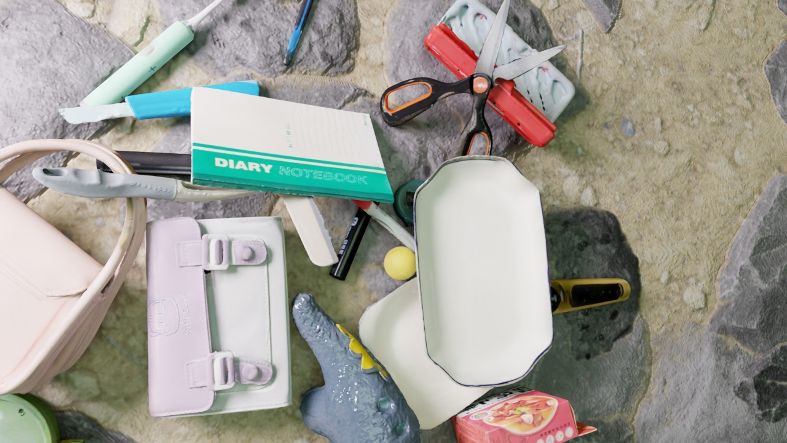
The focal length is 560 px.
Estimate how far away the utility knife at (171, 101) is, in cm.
62.2
